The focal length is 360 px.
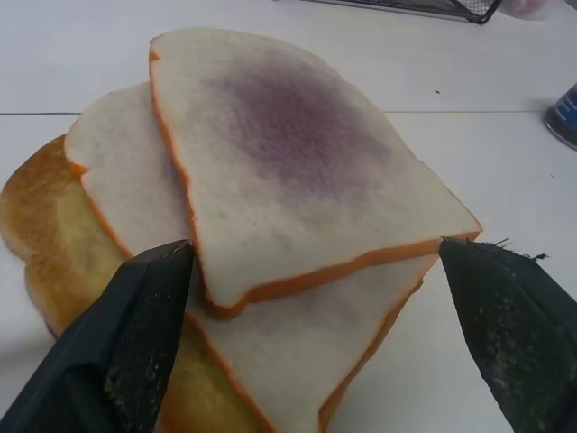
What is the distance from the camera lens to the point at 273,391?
9.1cm

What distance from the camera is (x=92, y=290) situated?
102mm

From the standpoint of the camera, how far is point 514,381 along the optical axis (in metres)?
0.070

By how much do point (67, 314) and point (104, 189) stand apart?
40mm

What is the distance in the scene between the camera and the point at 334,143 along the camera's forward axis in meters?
0.136

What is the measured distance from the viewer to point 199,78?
132mm

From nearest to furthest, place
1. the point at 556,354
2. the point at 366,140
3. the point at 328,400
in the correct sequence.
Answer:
the point at 556,354
the point at 328,400
the point at 366,140

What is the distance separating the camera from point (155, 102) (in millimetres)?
121

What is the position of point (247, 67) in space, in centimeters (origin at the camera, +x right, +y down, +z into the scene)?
(-1.6, -6.4, 14.7)

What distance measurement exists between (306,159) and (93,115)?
8.0 cm

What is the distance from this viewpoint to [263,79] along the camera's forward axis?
146 mm

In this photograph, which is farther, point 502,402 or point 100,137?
point 100,137

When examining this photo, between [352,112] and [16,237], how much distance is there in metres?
0.132

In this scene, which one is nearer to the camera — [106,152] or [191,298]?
[191,298]

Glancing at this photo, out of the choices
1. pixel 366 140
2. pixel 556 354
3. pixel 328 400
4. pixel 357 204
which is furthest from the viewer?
pixel 366 140

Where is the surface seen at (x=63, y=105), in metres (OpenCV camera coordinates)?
(-0.108, -0.056, 0.170)

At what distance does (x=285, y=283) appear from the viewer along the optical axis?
9.9cm

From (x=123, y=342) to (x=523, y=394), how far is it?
0.075 m

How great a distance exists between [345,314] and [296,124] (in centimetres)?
7.2

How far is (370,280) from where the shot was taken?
0.117 meters

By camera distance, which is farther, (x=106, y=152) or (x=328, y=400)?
(x=106, y=152)

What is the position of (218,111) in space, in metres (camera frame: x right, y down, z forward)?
(-0.024, -0.038, 0.123)

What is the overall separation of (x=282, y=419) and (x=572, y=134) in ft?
1.142
